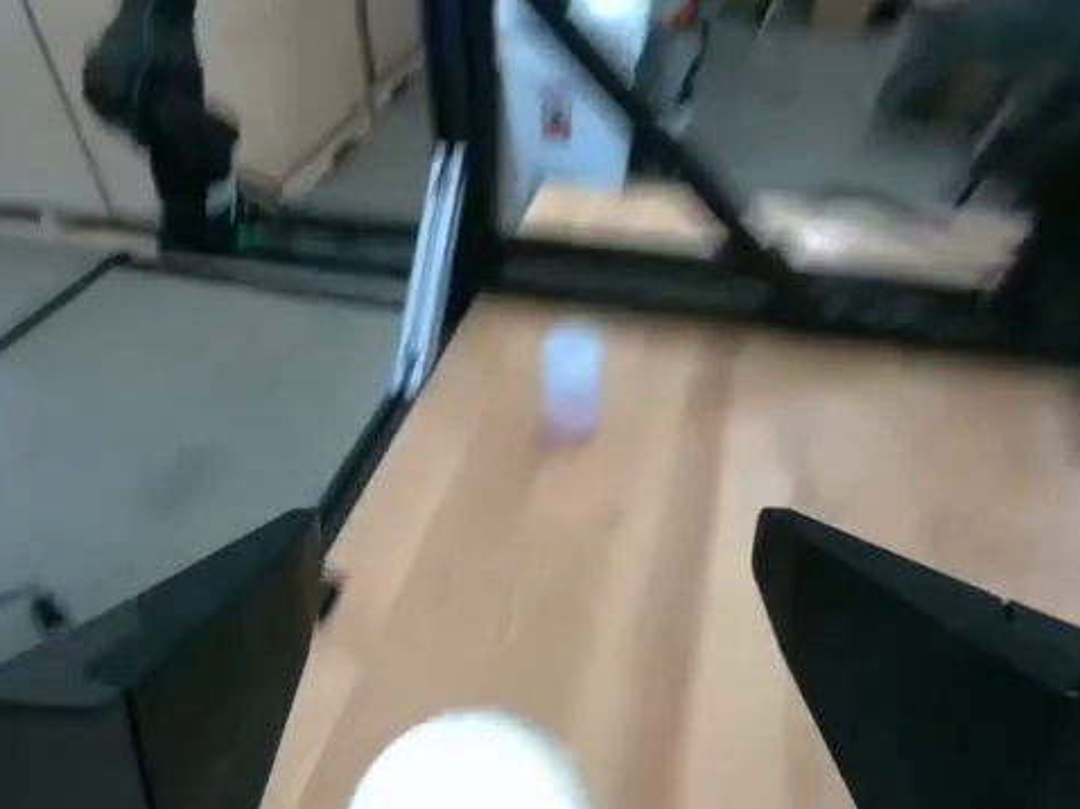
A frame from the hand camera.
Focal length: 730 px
- If both were identical tools, which would look larger to this wrist camera, the pale purple bottle at <575, 378> or the white-capped white bottle at <464, 776>?
- the white-capped white bottle
- Picture a shutter sliding down over the image from the top. Which gets covered first: the pale purple bottle at <575, 378> or the white-capped white bottle at <464, 776>?
- the pale purple bottle
